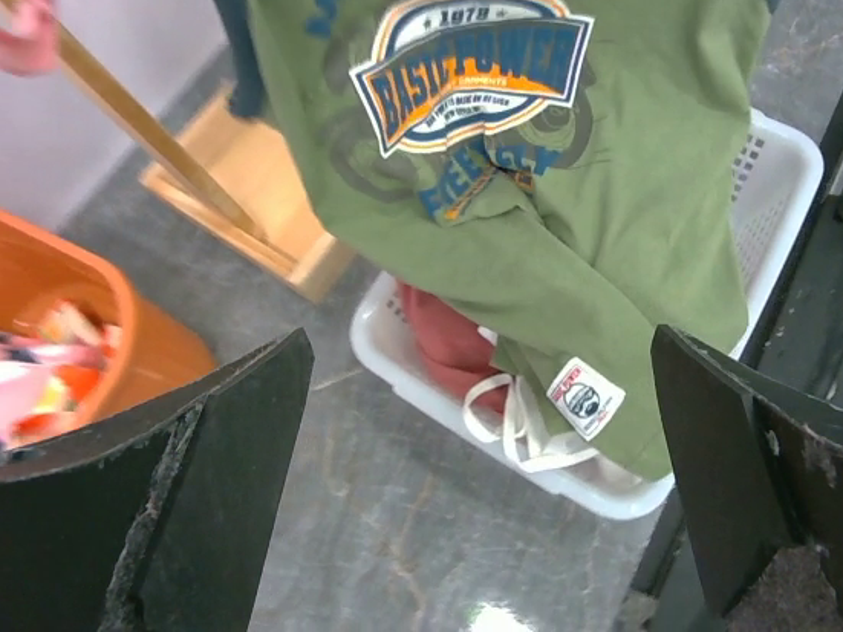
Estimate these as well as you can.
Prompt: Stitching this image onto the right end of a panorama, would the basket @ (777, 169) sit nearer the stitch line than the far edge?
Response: No.

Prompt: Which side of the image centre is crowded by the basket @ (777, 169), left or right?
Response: Right.

